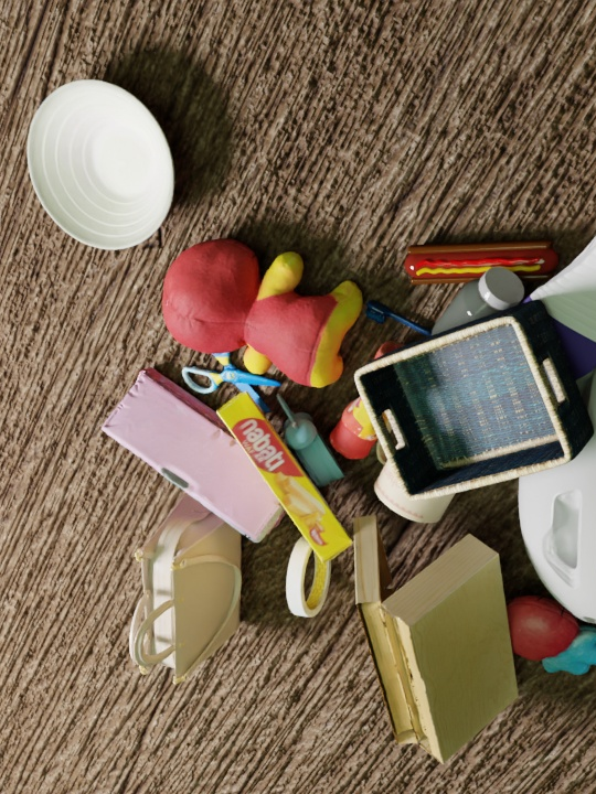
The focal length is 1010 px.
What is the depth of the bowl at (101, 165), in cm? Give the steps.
Edges: (100, 80), (101, 250)
Physical size: about 18.3 cm
Apparent size = sqrt((101 - 100)^2 + (250 - 80)^2) = 170 px
Depth = focal length * physical size / apparent size = 1010 * 18.3 / 170 = 108.7 cm
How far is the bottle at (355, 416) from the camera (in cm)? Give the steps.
Edges: (402, 344), (340, 455)
Physical size: about 13.6 cm
Apparent size = sqrt((402 - 340)^2 + (455 - 344)^2) = 127 px
Depth = focal length * physical size / apparent size = 1010 * 13.6 / 127 = 108.2 cm
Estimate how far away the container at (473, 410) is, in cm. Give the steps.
Edges: (380, 444), (574, 372)
Physical size: about 19.4 cm
Apparent size = sqrt((574 - 380)^2 + (444 - 372)^2) = 207 px
Depth = focal length * physical size / apparent size = 1010 * 19.4 / 207 = 94.7 cm
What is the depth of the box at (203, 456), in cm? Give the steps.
Edges: (124, 396), (283, 515)
Physical size: about 23.0 cm
Apparent size = sqrt((283 - 124)^2 + (515 - 396)^2) = 199 px
Depth = focal length * physical size / apparent size = 1010 * 23.0 / 199 = 116.7 cm
